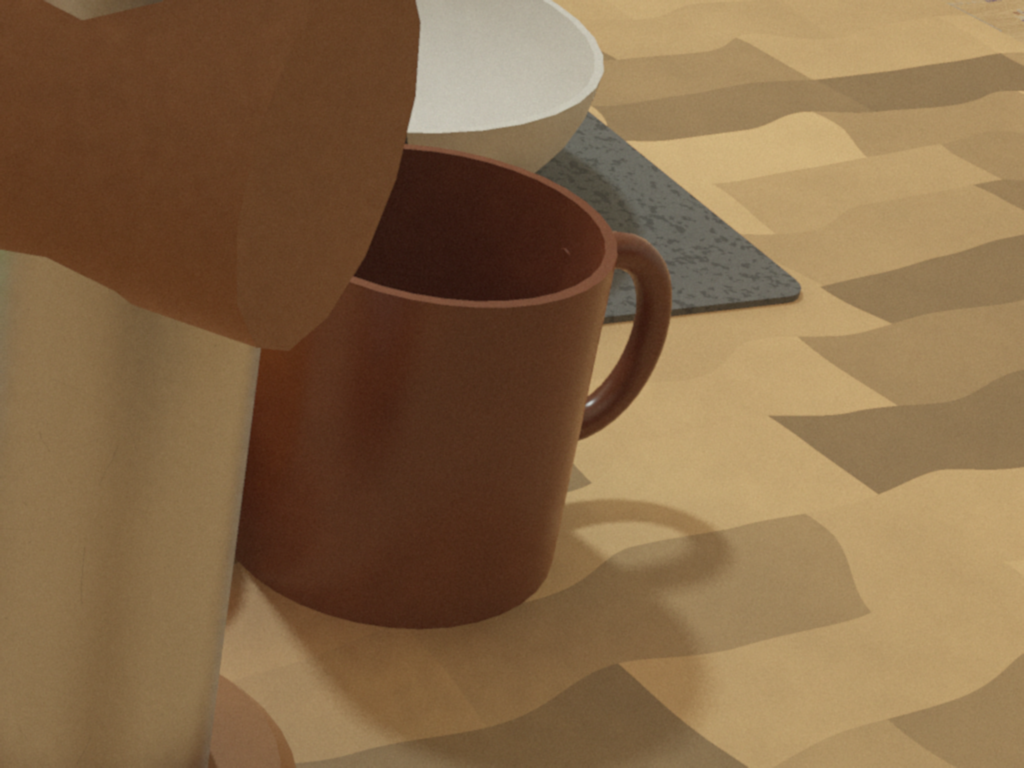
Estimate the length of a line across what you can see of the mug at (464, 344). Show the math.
Physical size ≈ 12.5 cm
Edge pixels: (326, 613), (549, 181)
Size in the image = √((549 - 326)² + (613 - 181)²) = 486 px
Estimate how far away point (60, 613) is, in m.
0.38
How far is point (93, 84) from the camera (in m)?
0.33
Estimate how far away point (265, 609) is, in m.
0.54
